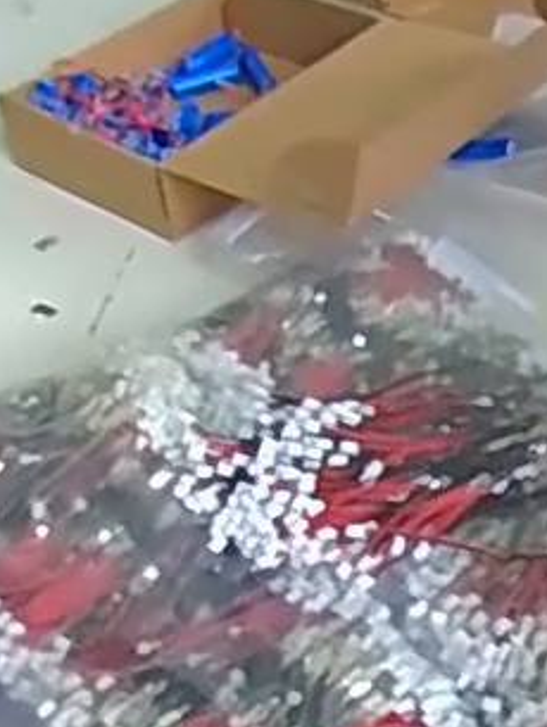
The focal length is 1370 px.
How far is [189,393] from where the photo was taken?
65.7 cm

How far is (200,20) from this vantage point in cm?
101.3

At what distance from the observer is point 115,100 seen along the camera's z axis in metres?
0.890

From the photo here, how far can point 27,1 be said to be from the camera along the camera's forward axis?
1.172 m

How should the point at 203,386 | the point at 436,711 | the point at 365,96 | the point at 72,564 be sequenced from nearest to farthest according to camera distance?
the point at 436,711 → the point at 72,564 → the point at 203,386 → the point at 365,96

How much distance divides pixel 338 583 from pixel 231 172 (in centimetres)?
33.7

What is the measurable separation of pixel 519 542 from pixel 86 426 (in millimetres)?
207

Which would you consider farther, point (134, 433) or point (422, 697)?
point (134, 433)

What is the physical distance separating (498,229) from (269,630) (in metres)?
0.347

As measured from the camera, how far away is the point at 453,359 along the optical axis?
2.171 feet

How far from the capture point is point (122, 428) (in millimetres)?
628

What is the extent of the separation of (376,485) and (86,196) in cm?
36.7

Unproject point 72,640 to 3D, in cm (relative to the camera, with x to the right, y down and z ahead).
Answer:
(-8.2, 11.4, 56.4)

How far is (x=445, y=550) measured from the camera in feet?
1.815

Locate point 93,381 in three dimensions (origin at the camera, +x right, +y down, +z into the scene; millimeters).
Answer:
(-86, 9, 668)

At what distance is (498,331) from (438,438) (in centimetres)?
11.1

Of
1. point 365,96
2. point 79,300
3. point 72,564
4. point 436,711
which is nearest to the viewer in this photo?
point 436,711

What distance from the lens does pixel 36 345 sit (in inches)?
30.96

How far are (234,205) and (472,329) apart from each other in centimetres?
20.2

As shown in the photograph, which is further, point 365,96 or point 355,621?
point 365,96

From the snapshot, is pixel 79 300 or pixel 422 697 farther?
pixel 79 300

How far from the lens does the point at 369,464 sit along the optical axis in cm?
57.0

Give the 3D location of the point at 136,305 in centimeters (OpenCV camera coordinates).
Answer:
(-8.0, -3.4, 81.8)
